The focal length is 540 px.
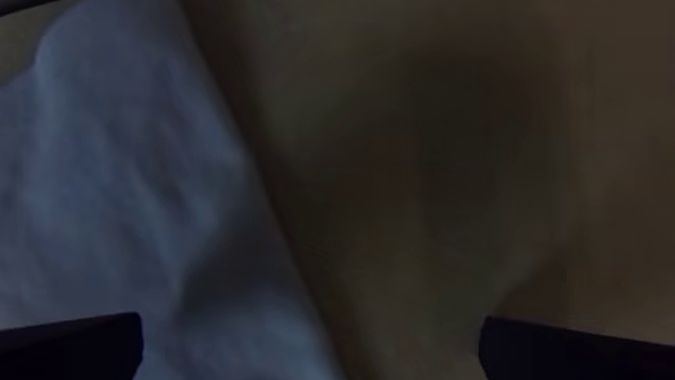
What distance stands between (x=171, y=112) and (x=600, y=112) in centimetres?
10.6

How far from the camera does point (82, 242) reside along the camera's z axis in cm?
12.4

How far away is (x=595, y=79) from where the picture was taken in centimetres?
12.6

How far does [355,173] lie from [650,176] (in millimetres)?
75

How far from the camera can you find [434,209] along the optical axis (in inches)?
4.80

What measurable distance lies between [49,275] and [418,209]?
0.094 metres

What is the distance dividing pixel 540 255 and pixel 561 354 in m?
0.045

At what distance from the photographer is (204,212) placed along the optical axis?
4.85 inches

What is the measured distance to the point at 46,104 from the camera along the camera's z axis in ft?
0.425

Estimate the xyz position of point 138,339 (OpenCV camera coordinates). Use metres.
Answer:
(-0.045, 0.034, 0.113)

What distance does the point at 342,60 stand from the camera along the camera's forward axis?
130 millimetres

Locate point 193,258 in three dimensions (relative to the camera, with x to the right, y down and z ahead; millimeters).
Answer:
(-33, 16, 122)

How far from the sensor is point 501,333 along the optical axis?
97 mm

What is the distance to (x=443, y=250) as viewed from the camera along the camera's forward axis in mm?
120

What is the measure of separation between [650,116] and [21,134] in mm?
169

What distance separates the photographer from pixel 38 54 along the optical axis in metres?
0.131

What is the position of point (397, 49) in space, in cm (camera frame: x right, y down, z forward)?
(1.5, -3.5, 13.0)

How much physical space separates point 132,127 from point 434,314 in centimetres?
8.5
